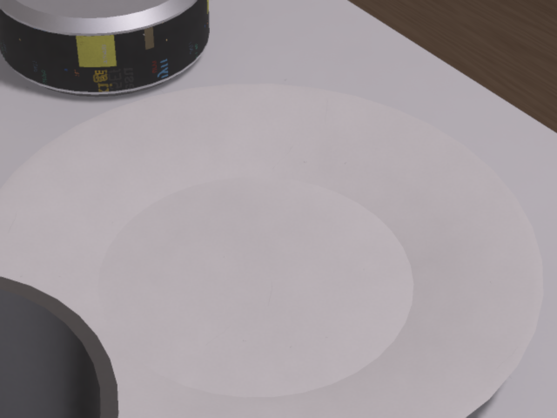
From the camera's point of view, how much farther is the spot at pixel <297, 19> than the spot at pixel <499, 370>? Report lengths in cm.
Answer:
17.0
Which one's nearer, the spot at pixel <218, 93> or the spot at pixel <145, 350>?
Answer:
spot at pixel <145, 350>
Compare the spot at pixel <97, 107> with the spot at pixel <350, 340>: which one is closer to the camera?
Answer:
spot at pixel <350, 340>
distance camera the spot at pixel <391, 229>
Report lengths in cm.
Answer:
38.7
how far between the spot at pixel <97, 107> and the spot at pixel <391, 229>
Report lengths in cm.
Answer:
12.9
How far would I have to move to get from the spot at pixel <297, 19> to the spot at pixel <350, 340> in a straight line? Report lengths in cm.
Answer:
18.9
